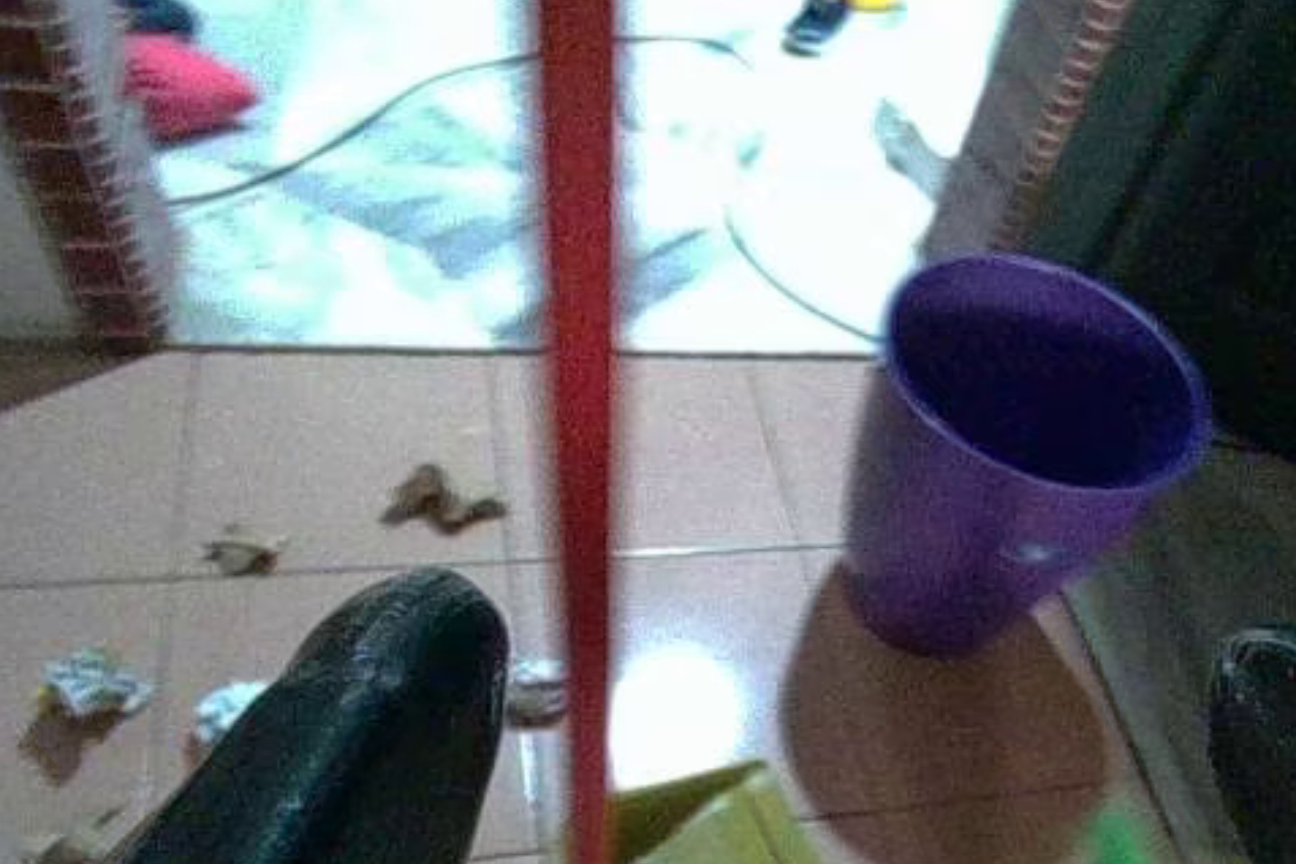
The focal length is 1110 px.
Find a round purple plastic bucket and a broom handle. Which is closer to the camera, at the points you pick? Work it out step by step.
Round purple plastic bucket: at (979, 487), depth ≈ 82.5 cm
Broom handle: at (574, 25), depth ≈ 20.6 cm
Compare the depths: 20.6 < 82.5
Closer to the camera: broom handle
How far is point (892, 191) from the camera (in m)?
1.432
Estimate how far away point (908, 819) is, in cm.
95.4
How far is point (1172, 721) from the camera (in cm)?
107.4
